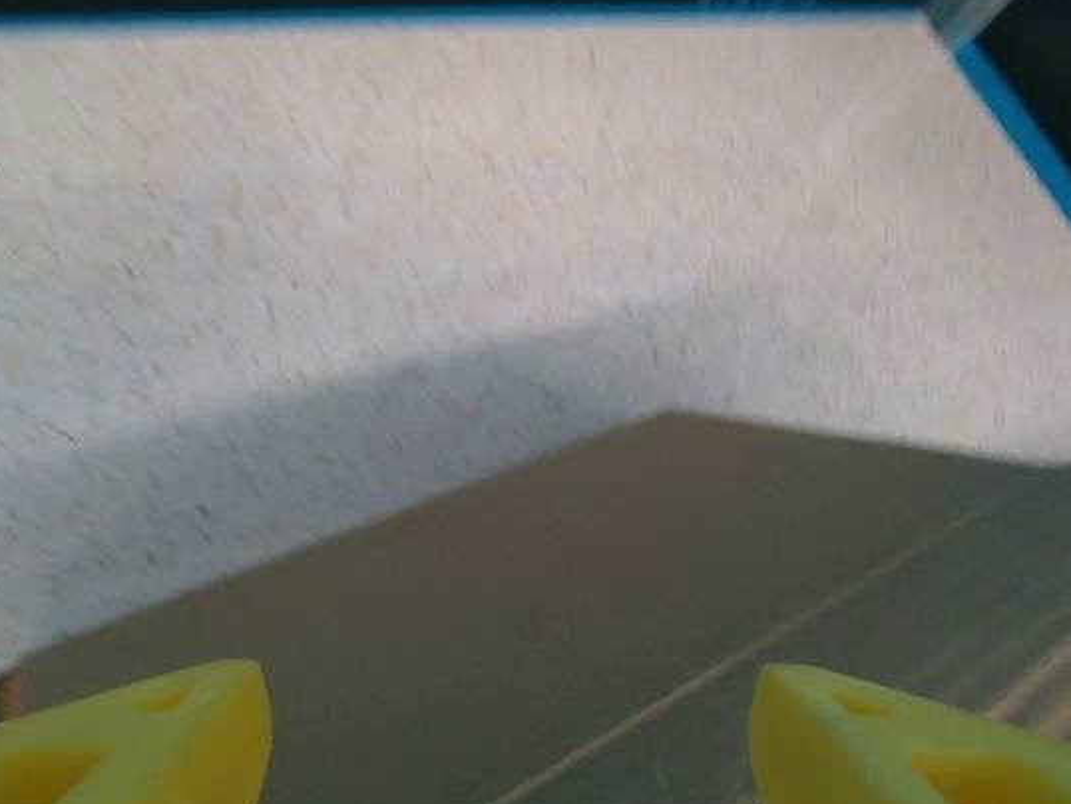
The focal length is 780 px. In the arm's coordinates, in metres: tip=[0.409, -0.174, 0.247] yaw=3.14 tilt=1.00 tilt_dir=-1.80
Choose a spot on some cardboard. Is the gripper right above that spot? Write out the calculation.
Cardboard: at (432, 765)
Going straight down, the gripper lands at: (383, 753)
Offset right in the image ≈ 0.009 m
Offset up in the image ≈ -0.003 m
Image right, in the arm's axes = (cos(yaw), sin(yaw)) = (cos(3.14), sin(3.14)) = (-1.000, 0.002)
Image up, in the arm's axes = (-sin(yaw), cos(yaw)) = (-0.002, -1.000)
Move = offset right * image right + offset up * image up = 0.009 * (-1.000, 0.002) + (-0.003) * (-0.002, -1.000) = (-0.009, 0.003) m
New position = tip + move = (0.409, -0.174) + (-0.009, 0.003) = (0.400, -0.171) m
Length of the move = sqrt((-0.009)^2 + 0.003^2) = 0.009 m
Lined up (within 0.02 m)? 0.009 < 0.02, so yes
